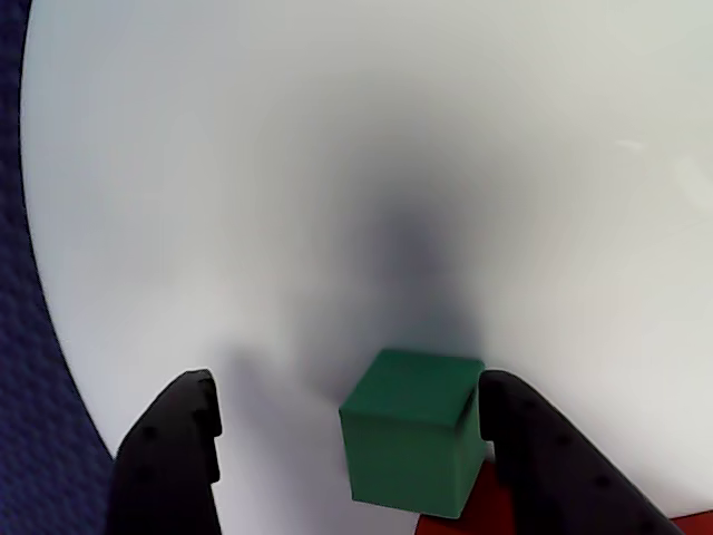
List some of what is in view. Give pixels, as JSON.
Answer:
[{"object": "cube", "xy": [412, 433]}]

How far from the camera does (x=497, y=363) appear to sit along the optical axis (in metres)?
0.109

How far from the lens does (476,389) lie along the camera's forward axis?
105mm

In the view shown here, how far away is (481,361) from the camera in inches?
4.34

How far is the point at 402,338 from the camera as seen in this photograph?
11.3 centimetres
